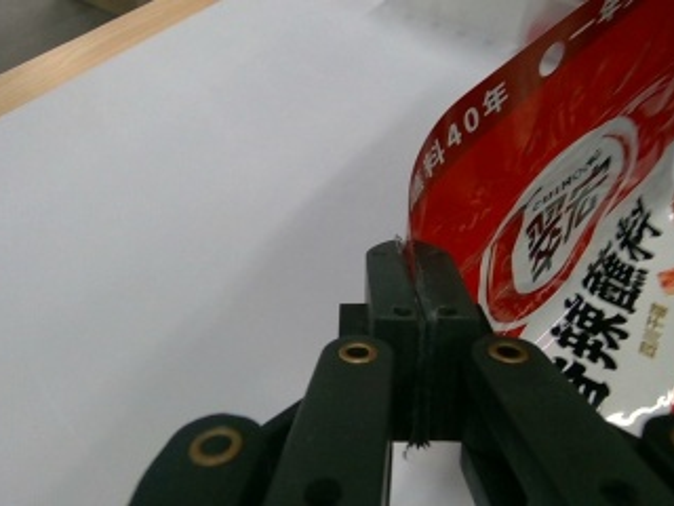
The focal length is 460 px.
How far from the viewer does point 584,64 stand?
10.5cm

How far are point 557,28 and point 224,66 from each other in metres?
0.302

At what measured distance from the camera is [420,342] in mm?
79

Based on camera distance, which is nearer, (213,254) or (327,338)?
(327,338)

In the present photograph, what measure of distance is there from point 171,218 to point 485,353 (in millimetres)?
222

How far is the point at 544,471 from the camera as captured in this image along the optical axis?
4.9 cm

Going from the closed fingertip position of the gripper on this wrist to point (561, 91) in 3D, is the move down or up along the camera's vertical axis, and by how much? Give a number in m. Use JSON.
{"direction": "up", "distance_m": 0.046}

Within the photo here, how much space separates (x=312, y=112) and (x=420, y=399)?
263mm

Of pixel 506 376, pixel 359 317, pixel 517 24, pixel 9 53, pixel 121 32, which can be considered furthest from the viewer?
pixel 9 53

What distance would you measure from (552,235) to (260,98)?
23.0 cm

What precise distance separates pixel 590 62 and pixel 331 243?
0.157 m

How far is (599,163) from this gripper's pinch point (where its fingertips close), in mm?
93

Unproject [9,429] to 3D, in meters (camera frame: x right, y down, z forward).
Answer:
(-0.133, 0.071, 0.190)

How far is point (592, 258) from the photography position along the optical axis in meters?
0.220

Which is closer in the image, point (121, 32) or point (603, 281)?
point (603, 281)

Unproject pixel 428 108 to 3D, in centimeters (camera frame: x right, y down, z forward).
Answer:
(6.4, -10.0, 31.3)

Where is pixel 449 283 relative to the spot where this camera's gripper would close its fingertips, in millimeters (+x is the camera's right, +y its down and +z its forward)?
(7, -2, -25)

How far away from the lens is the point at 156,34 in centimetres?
37.8

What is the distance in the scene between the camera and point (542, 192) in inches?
5.38

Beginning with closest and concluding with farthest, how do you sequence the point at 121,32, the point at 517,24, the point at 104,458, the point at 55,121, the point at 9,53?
the point at 104,458, the point at 55,121, the point at 517,24, the point at 121,32, the point at 9,53

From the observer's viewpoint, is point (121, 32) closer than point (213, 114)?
No

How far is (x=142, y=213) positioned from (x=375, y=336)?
0.217 metres

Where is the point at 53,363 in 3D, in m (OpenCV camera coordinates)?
(-0.125, 0.049, 0.207)

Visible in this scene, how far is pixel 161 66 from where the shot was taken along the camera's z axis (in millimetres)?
349

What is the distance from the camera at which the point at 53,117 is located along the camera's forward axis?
0.313 meters

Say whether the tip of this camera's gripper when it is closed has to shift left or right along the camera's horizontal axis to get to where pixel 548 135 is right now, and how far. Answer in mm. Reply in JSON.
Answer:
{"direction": "right", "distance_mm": 40}

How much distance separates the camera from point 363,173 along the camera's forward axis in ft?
0.903
